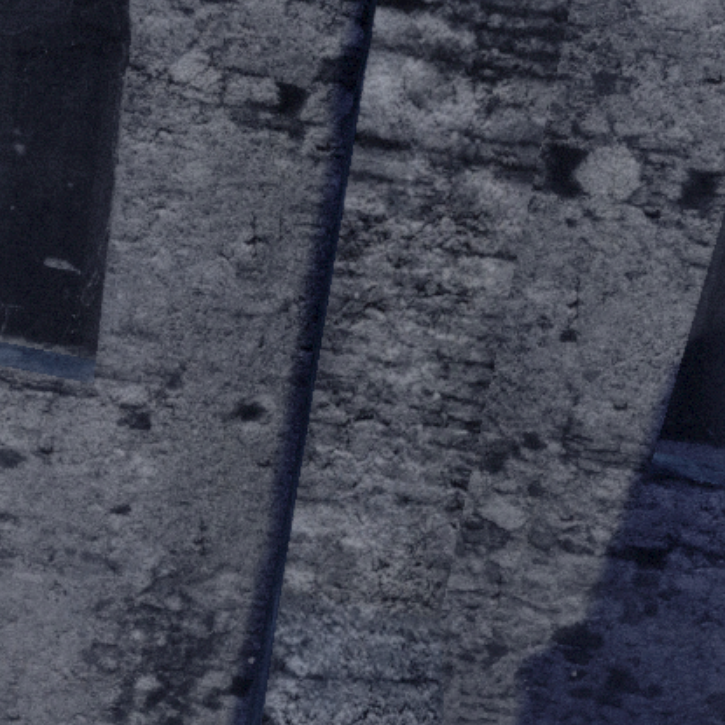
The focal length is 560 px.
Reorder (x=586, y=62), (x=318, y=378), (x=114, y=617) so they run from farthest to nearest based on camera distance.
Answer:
(x=114, y=617), (x=586, y=62), (x=318, y=378)

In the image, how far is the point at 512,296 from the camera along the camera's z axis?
3.11 metres

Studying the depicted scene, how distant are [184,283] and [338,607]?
177cm

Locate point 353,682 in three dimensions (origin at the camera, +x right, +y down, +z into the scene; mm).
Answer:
(-44, 1076, 2050)

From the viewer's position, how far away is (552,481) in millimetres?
3416

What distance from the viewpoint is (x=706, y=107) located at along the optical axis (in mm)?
2929

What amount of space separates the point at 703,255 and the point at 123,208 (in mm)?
3127

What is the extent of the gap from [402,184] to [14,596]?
11.0 feet

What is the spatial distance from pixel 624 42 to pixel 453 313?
196 centimetres

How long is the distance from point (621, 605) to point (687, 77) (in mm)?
2992

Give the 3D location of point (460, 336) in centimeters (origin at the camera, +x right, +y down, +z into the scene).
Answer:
(34, -10, 201)

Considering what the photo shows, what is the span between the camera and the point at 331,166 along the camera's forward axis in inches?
112

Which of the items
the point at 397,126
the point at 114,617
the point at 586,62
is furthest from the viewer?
the point at 114,617

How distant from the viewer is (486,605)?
3.59m

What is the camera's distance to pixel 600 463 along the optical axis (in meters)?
3.41

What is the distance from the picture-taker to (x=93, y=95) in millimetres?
2990

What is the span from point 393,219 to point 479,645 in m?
2.86

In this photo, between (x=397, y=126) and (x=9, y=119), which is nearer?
(x=397, y=126)

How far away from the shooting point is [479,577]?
3.54 m

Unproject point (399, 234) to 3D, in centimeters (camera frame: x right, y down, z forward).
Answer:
(12, -45, 191)

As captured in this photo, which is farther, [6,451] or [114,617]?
[114,617]

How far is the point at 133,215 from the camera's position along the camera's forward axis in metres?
2.83

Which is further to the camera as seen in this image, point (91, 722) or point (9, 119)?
point (91, 722)
